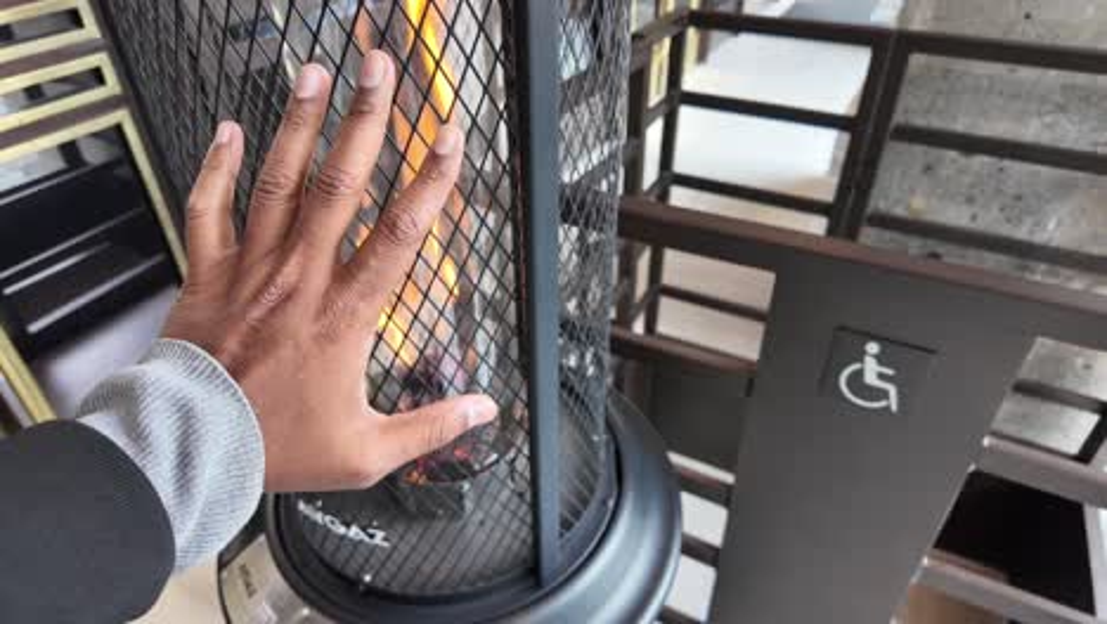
How much jaw opening does the wheelchair accessibility symbol at pixel x=869, y=381 require? Reply in plain English.
Maybe 0.055 m.
I want to know how far the wheelchair accessibility symbol at pixel x=869, y=381 is from the brand logo on heater at pixel x=344, y=528. Reply in plain English.
Approximately 0.494 m.
